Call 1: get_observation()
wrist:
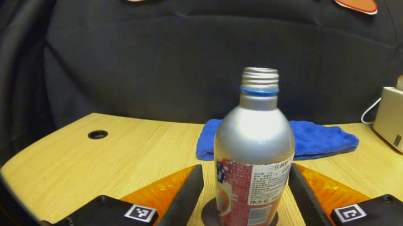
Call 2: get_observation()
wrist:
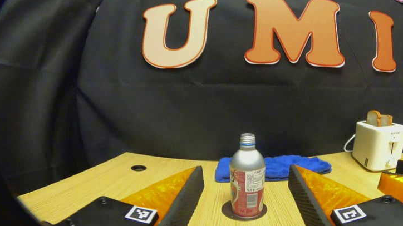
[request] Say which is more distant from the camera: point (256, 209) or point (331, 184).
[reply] point (256, 209)
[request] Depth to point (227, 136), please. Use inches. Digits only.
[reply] 23.4
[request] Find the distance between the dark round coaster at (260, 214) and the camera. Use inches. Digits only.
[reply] 10.8
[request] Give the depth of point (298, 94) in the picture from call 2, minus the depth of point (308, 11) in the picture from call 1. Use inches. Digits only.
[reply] 9.0
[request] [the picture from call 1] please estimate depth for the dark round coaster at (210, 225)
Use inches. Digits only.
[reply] 6.1
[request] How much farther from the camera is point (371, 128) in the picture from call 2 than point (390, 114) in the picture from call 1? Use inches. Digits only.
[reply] 3.1
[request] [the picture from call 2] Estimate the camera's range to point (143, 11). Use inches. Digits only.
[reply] 24.6
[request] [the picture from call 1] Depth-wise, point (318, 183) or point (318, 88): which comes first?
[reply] point (318, 183)
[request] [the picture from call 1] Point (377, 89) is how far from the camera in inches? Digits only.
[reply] 13.3
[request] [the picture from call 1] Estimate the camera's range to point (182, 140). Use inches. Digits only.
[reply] 15.2
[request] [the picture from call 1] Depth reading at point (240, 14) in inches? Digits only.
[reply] 12.8
